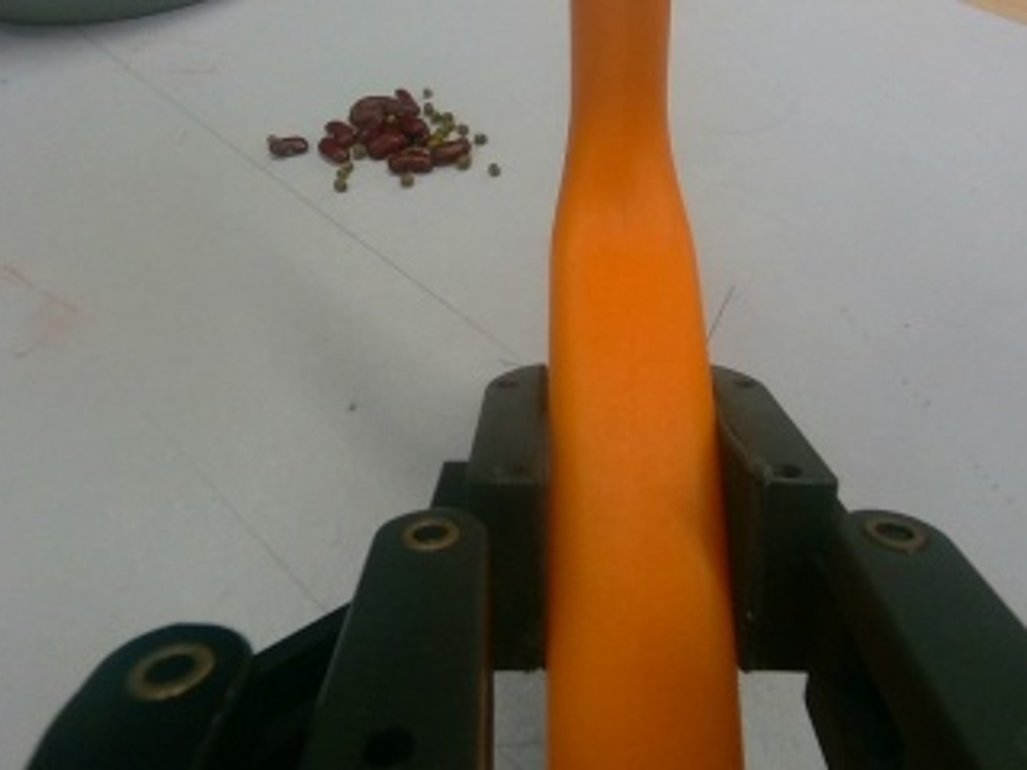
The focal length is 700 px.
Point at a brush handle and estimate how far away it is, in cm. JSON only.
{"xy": [617, 242], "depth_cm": 10.8}
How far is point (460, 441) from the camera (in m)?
0.21
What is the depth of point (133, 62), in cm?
31.6
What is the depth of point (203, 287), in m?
0.24
